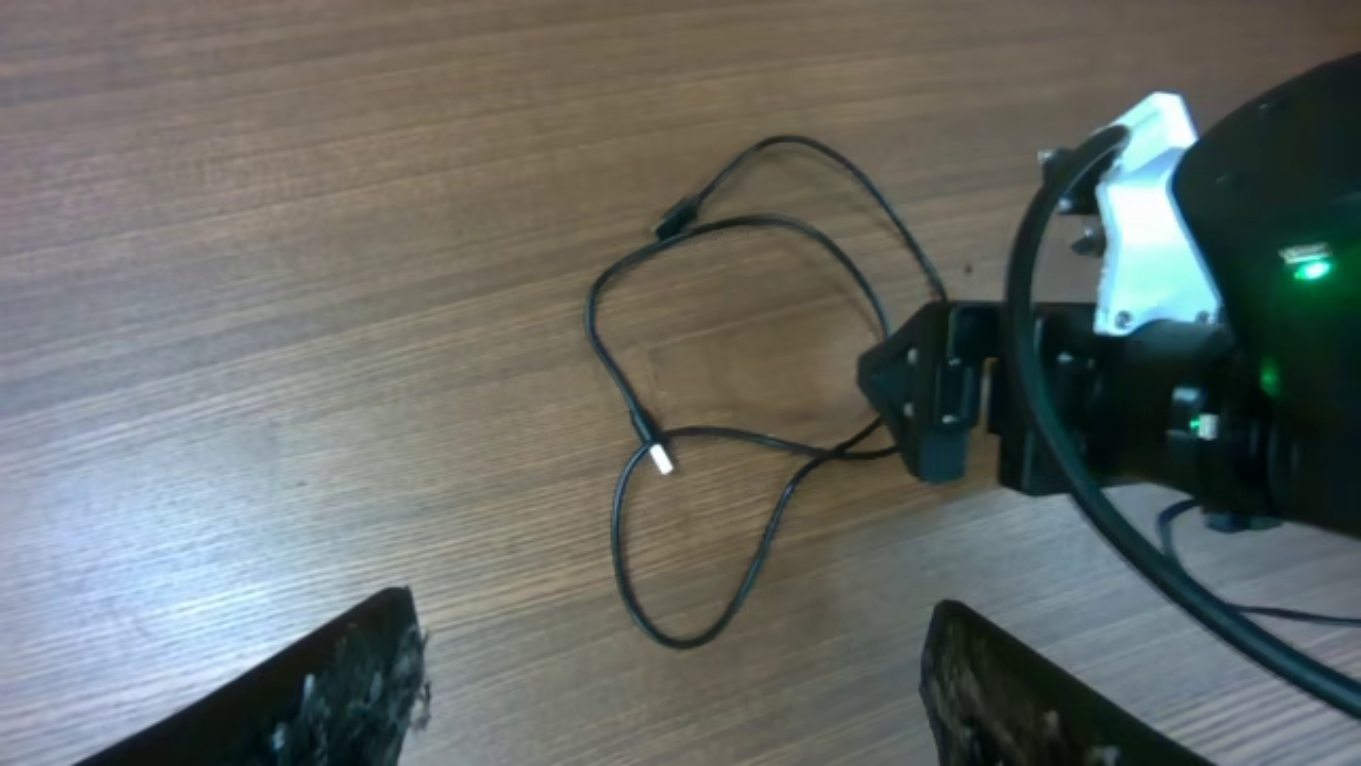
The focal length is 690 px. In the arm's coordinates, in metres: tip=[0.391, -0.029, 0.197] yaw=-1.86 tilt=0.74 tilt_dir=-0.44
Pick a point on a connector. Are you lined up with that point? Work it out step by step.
Connector: at (683, 213)
Where the gripper would land, going straight down: (609, 596)
Offset right in the picture ≈ 0.030 m
Offset up in the picture ≈ 0.182 m
Picture right, in the arm's axes = (cos(yaw), sin(yaw)) = (cos(-1.86), sin(-1.86)) = (-0.285, -0.958)
Picture up, in the arm's axes = (-sin(yaw), cos(yaw)) = (0.958, -0.285)
Move = offset right × picture right + offset up × picture up = 0.030 × (-0.285, -0.958) + 0.182 × (0.958, -0.285) = (0.166, -0.081) m
Target = tip + move = (0.391, -0.029) + (0.166, -0.081) = (0.557, -0.110) m
Distance to move = √(0.166² + (-0.081)²) = 0.185 m
Lined up (within 0.02 m)? 0.185 ≥ 0.02, so no
